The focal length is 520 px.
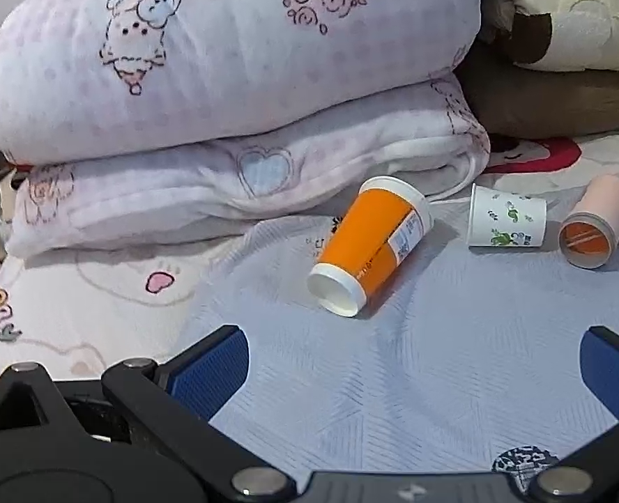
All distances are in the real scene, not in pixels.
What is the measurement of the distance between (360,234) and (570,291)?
0.215m

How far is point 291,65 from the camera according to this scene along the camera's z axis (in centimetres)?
52.7

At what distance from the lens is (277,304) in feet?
1.752

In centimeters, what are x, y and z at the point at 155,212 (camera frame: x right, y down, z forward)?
(-18.7, -4.5, 60.9)

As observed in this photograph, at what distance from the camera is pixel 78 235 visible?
62.1 cm

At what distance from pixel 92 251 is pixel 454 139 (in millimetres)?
498

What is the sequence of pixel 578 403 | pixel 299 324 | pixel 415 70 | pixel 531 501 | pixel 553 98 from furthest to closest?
pixel 553 98, pixel 415 70, pixel 299 324, pixel 578 403, pixel 531 501

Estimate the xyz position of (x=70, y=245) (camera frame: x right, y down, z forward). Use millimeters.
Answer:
(-322, -3, 643)

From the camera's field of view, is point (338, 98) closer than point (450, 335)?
No

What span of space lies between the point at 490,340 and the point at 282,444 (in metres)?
0.203

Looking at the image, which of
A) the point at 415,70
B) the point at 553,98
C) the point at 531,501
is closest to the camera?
the point at 531,501

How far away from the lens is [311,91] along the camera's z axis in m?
0.556

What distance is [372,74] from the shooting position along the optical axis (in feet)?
1.806

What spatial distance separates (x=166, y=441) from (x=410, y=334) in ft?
1.341

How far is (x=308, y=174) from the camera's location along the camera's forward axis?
60.8cm

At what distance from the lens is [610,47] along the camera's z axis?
1.962 ft

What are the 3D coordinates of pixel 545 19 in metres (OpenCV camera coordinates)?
(0.302, -0.307, 0.582)

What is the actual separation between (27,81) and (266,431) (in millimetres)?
464

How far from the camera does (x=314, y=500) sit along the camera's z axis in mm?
61

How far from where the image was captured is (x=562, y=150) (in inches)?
27.29

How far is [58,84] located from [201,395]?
53.3 cm

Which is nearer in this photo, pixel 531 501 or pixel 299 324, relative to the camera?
pixel 531 501

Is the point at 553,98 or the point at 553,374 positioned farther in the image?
the point at 553,98
